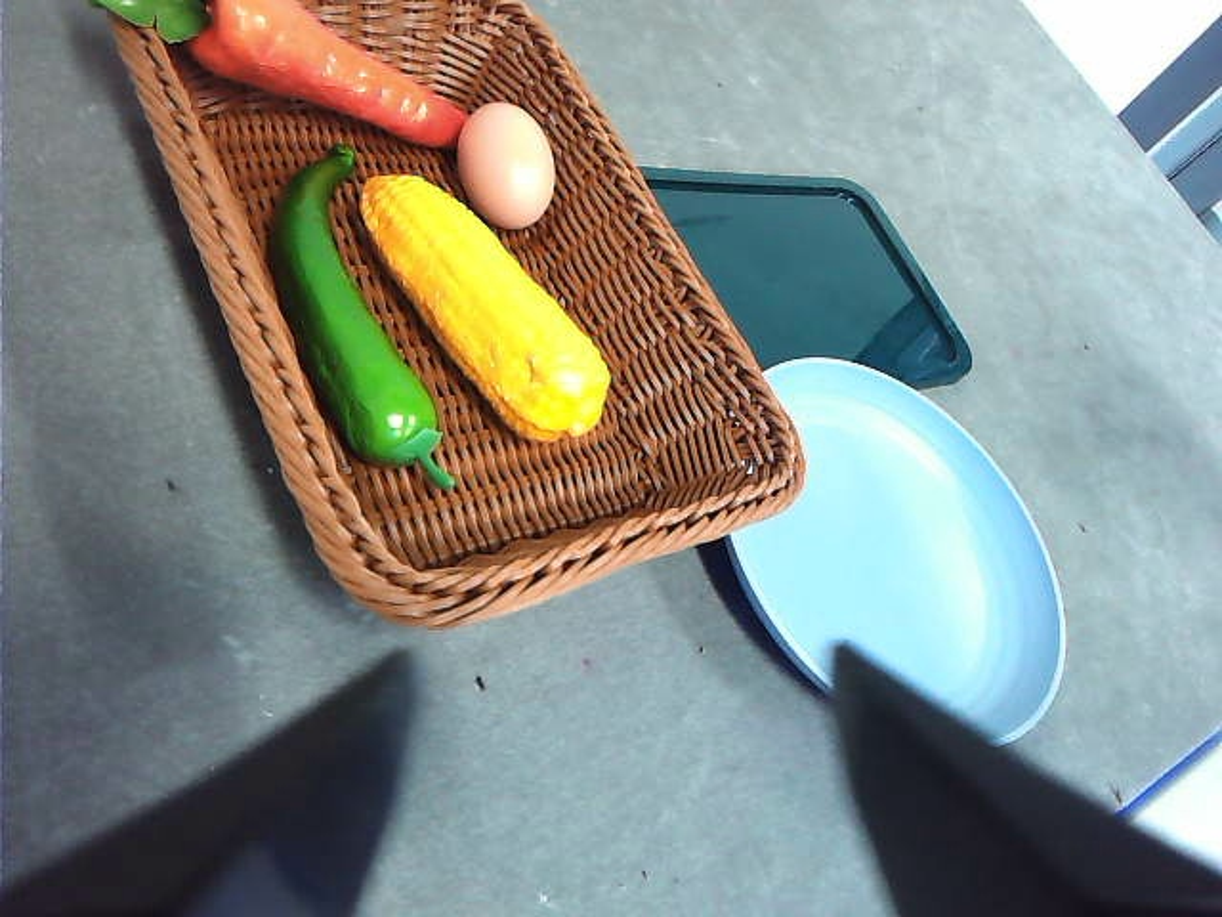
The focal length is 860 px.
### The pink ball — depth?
38.4 cm

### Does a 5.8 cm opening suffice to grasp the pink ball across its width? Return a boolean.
true

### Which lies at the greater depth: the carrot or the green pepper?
the carrot

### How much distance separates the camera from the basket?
32.1 cm

